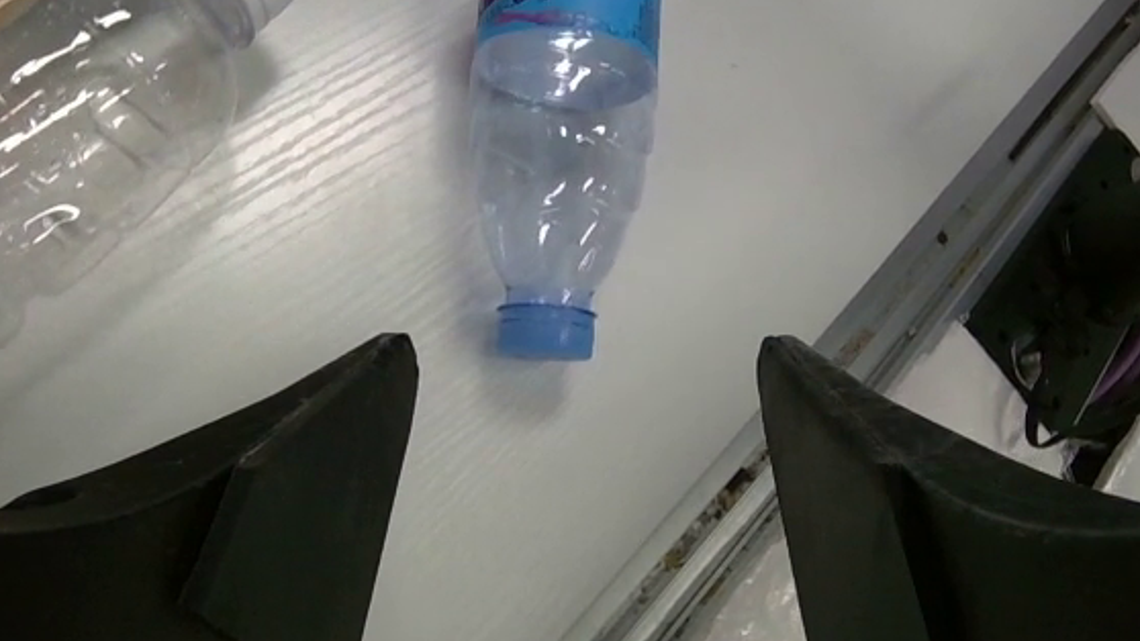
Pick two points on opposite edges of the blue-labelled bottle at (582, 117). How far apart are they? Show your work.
Physical size ≈ 5.9 cm
Edge pixels: (472, 112), (652, 121)
Apparent size = √((652 - 472)² + (121 - 112)²) = 180 px
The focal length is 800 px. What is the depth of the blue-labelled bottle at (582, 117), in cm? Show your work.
Depth = focal length · physical size / apparent size = 800 · 5.9 / 180 = 26.2 cm
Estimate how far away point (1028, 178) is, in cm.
43.1
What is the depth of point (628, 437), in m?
0.282
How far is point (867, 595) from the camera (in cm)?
8.7
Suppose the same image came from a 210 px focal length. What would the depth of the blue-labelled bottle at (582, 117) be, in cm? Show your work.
Depth = focal length · physical size / apparent size = 210 · 5.9 / 180 = 6.9 cm
